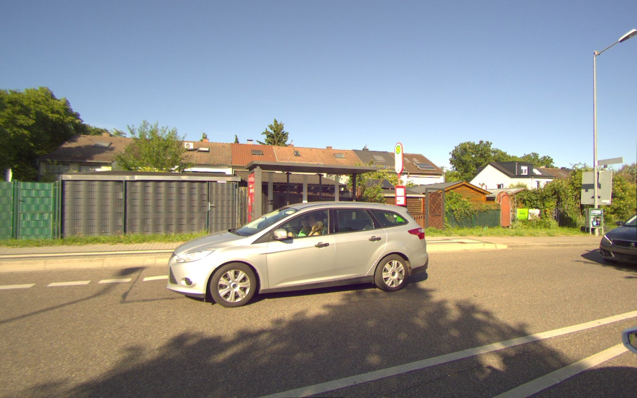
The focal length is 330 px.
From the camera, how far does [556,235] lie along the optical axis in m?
13.3

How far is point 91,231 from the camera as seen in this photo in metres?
9.69

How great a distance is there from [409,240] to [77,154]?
31798 millimetres

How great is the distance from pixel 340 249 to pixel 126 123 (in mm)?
21986

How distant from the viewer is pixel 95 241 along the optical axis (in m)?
8.56

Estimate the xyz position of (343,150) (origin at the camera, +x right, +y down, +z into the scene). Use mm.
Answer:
(2774, -6011, 40403)

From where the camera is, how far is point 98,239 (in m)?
8.96

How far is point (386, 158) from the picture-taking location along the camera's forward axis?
40.2m

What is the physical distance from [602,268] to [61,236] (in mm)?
13899

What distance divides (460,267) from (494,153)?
74.4m

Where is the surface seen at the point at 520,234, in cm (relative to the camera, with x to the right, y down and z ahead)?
(817, 131, 1340)

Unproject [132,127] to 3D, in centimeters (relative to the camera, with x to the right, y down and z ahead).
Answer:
(-1260, -471, 2180)

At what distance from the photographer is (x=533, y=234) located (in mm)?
13635

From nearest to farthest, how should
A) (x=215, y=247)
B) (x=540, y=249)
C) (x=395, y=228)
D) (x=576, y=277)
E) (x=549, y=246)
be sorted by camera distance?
1. (x=215, y=247)
2. (x=395, y=228)
3. (x=576, y=277)
4. (x=540, y=249)
5. (x=549, y=246)

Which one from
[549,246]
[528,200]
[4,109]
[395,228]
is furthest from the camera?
[4,109]

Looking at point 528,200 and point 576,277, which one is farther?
point 528,200

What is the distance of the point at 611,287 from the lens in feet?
19.3

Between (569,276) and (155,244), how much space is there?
9.50 m

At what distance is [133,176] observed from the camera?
34.2 ft

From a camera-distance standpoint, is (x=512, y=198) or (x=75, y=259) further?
(x=512, y=198)

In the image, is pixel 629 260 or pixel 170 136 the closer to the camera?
pixel 629 260

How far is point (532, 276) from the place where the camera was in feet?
21.8

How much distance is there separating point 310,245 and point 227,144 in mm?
33837
